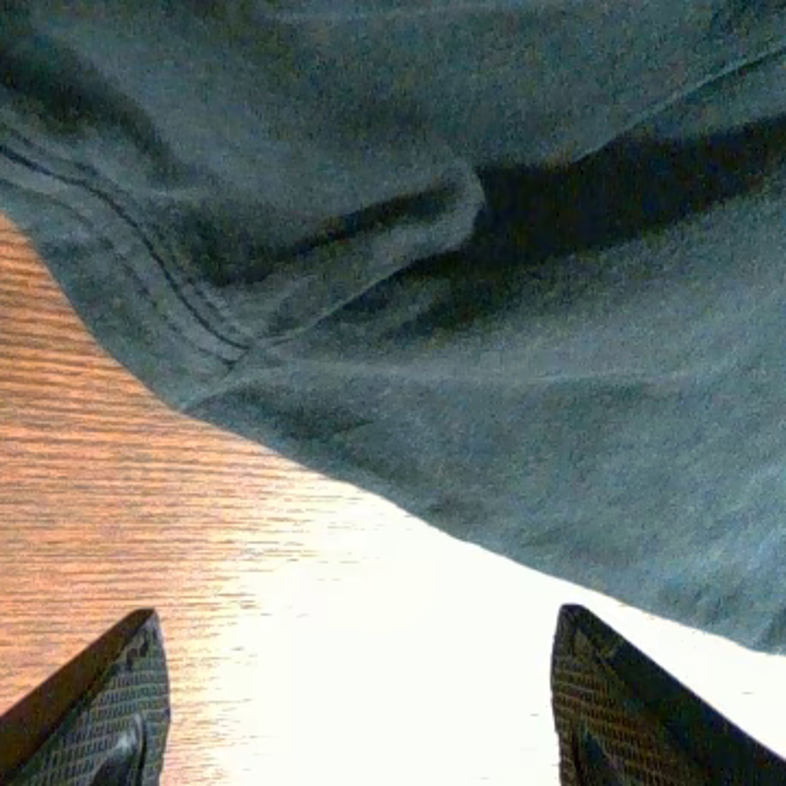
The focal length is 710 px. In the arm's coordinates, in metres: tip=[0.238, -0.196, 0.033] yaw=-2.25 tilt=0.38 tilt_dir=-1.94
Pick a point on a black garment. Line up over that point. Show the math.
Black garment: pixel (592, 263)
Where the gripper would land: (273, 494)
Error right in the picture ≈ 0.064 m
Error up in the picture ≈ 0.042 m
Picture right, in the arm's axes = (cos(yaw), sin(yaw)) = (cos(-2.25), sin(-2.25)) = (-0.628, -0.778)
Picture up, in the arm's axes = (-sin(yaw), cos(yaw)) = (0.778, -0.628)
Move = error right * picture right + error up * picture up = 0.064 * (-0.628, -0.778) + 0.042 * (0.778, -0.628) = (-0.008, -0.076) m
Goal = tip + move = (0.238, -0.196) + (-0.008, -0.076) = (0.230, -0.272) m
Distance to move = sqrt((-0.008)^2 + (-0.076)^2) = 0.076 m
Lined up to begin with (within 0.02 m)? 0.076 >= 0.02, so no
